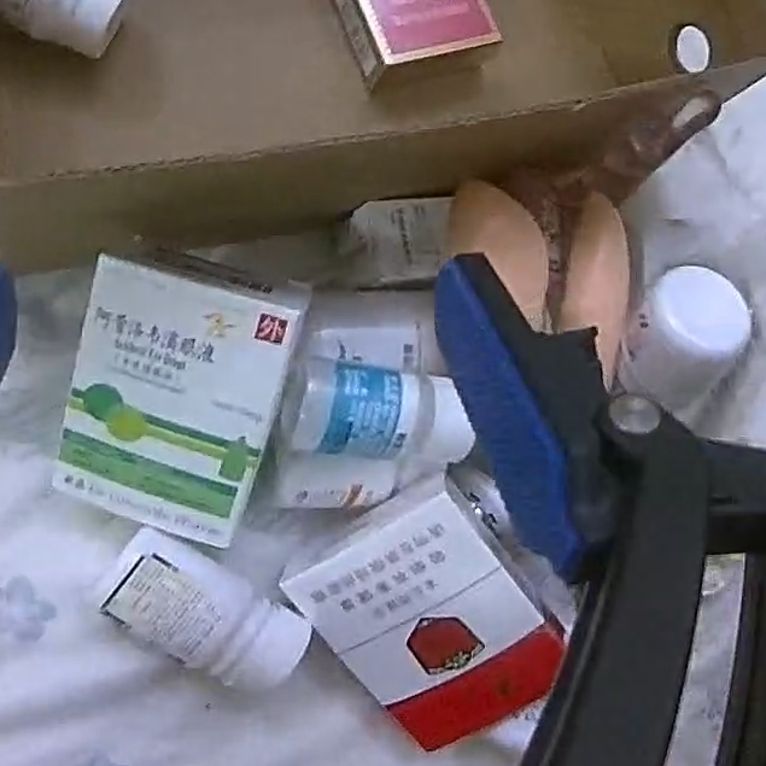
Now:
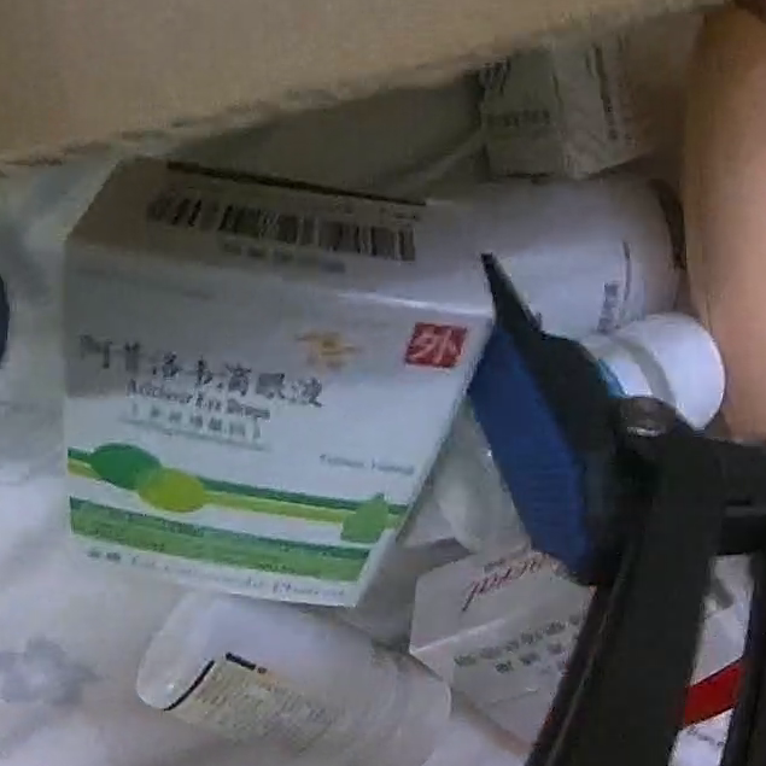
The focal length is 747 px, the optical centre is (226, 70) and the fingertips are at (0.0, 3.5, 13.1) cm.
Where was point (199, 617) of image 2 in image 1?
[128, 547]
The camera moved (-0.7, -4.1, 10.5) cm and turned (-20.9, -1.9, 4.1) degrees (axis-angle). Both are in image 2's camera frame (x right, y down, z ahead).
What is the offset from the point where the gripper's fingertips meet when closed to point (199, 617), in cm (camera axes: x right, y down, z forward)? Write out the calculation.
Same point in image 1: (128, 547)
Lens distortion: large, but it mostly cancels out here
Without the rotation = (128, 547) rotated by (20.9, 1.9, -4.1) degrees = (186, 227)
Disparity in y = 227 - 617 = -390 px
Pixels from centre = 227 - 70 = 157 px
Depth = (focal length * move down - pixels from centre * move ahead) / disparity = (747 * (-4.1) - 157 * 10.5) / (-390) = (-3062.7 - 1648.5) / (-390) = -4711.2 / (-390) = 12.1 cm
Right of the camera ~ -0.5 cm
Down from the camera ~ 11.0 cm
From the fingertips = (right, down, depth) - fingertips = (-0.5, 11.0, 12.1) - (0.0, 3.5, 13.1) = (-0.5, 7.5, -1.0) cm
Between the fingers? no
